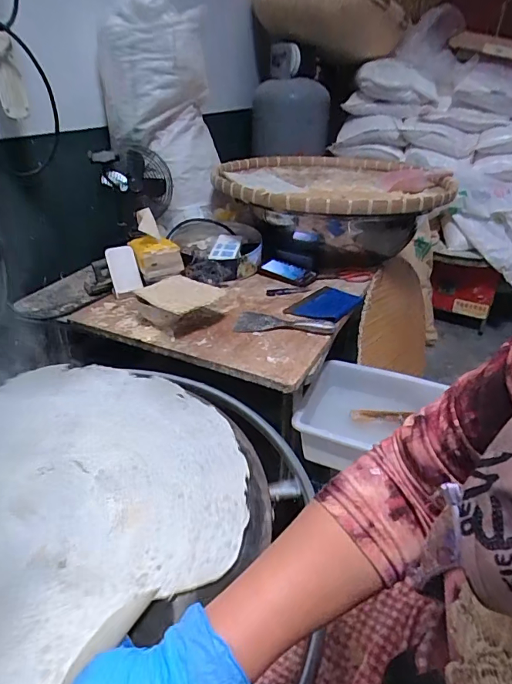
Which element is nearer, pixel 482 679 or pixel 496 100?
pixel 482 679

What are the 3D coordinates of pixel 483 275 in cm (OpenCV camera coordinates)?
(102.9, -29.8, 200.5)

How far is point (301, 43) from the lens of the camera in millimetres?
1700

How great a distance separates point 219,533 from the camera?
1.679ft

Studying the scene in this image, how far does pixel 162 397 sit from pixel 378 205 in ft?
2.284

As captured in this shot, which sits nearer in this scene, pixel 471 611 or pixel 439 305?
pixel 471 611

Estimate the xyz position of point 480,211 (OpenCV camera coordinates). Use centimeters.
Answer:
(92.3, -53.3, 182.2)

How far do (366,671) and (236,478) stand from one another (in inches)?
9.57

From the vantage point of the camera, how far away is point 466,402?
29.9 cm

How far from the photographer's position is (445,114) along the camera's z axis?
1.894m

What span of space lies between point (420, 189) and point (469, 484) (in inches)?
49.47

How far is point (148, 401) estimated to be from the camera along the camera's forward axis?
0.713m

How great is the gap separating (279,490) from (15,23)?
4.824 feet

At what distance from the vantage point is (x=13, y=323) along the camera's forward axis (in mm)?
1065

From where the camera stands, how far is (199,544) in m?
0.503

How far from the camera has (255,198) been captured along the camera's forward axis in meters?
1.100

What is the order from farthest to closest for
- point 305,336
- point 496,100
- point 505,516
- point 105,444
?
1. point 496,100
2. point 305,336
3. point 105,444
4. point 505,516

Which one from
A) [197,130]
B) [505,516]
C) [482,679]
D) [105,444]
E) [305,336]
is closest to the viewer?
[505,516]

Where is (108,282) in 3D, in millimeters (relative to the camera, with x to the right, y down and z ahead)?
(-394, -160, 1186)

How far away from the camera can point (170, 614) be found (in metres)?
0.437

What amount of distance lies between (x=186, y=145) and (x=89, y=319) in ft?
2.334

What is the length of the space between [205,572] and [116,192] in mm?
1161

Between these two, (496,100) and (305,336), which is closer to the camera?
(305,336)
